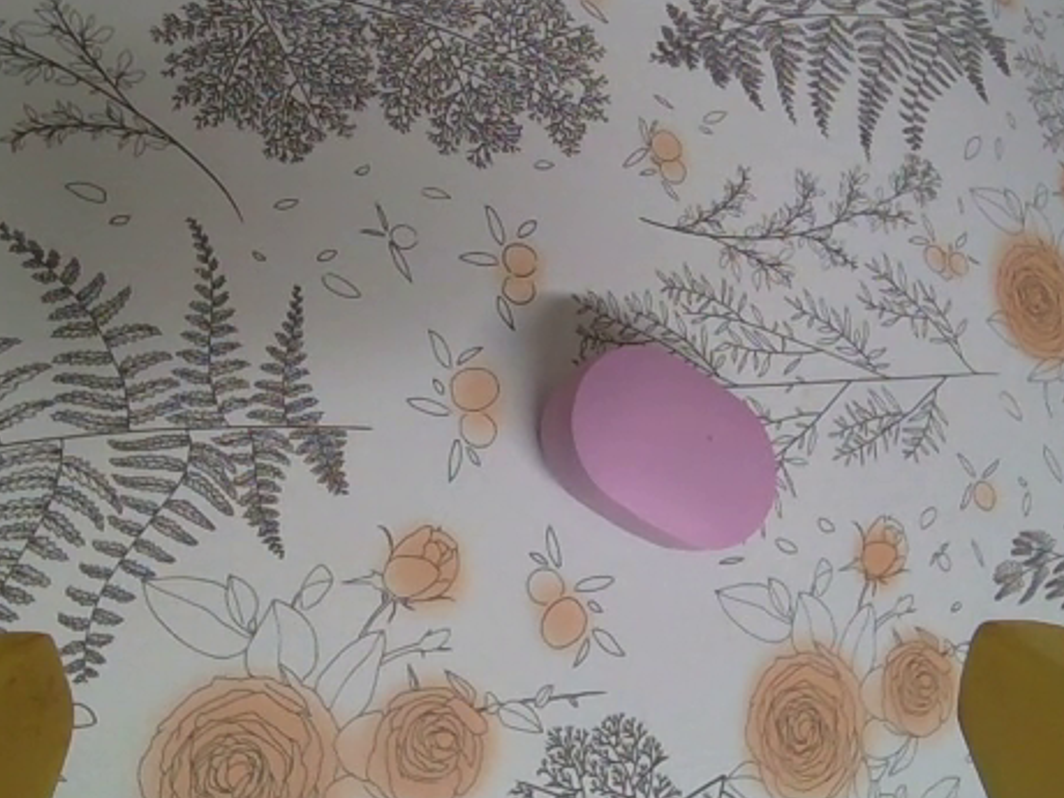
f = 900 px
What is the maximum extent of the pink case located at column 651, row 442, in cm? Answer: ~6.0 centimetres
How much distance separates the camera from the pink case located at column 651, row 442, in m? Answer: ~0.212 metres
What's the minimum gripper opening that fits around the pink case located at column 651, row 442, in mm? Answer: ~42 millimetres
